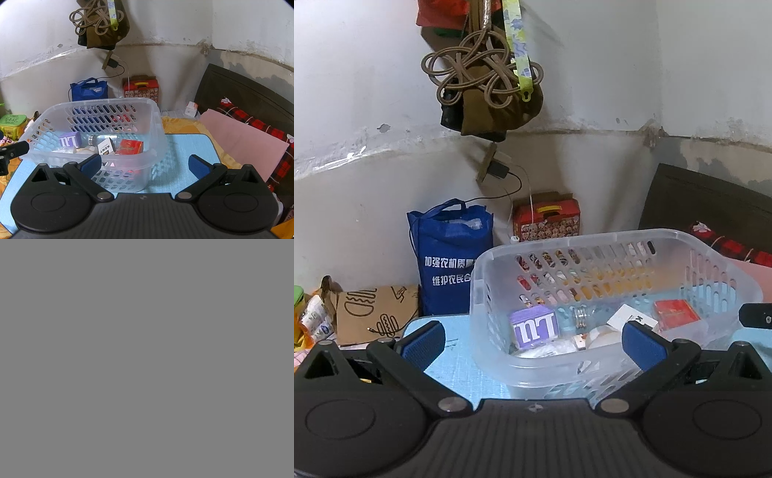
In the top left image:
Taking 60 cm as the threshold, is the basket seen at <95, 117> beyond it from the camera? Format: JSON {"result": false}
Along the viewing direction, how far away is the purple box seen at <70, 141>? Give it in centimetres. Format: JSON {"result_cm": 31.0}
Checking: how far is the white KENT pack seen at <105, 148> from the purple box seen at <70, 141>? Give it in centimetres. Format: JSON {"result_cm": 11.1}
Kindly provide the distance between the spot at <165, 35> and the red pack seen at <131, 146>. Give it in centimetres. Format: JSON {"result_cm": 89.6}
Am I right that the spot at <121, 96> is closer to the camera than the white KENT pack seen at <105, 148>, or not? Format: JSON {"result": false}
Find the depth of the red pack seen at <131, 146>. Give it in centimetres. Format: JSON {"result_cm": 27.5}
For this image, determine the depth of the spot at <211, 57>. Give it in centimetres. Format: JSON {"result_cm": 99.2}
